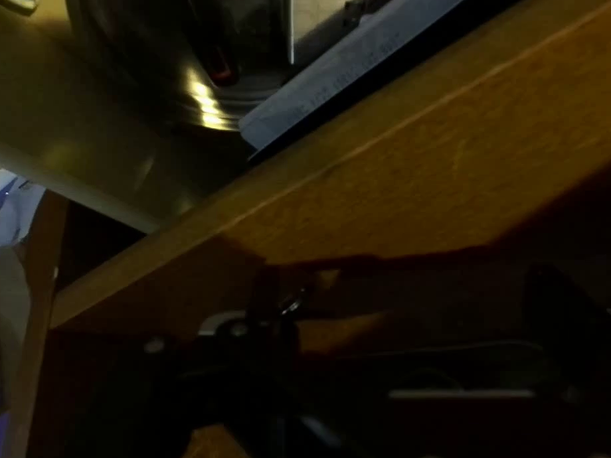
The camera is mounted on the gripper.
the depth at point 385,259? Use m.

0.178m.

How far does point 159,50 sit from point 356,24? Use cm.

8.7cm.

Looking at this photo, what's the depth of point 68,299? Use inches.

7.5in.

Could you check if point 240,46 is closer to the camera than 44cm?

Yes.

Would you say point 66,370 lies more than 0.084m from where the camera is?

Yes.

